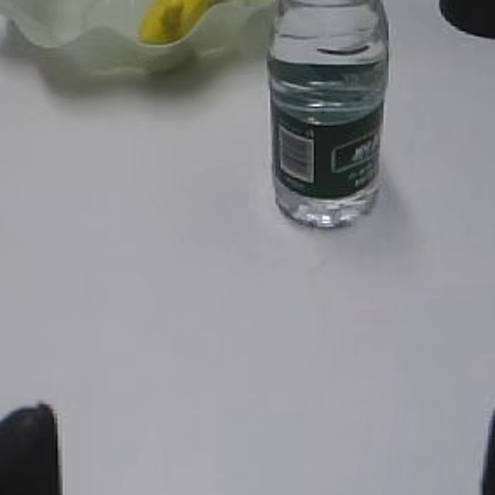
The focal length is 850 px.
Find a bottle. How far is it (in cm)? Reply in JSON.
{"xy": [326, 60], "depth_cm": 38.8}
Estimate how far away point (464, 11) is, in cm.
56.9
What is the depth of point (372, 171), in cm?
45.1
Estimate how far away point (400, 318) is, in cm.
42.4
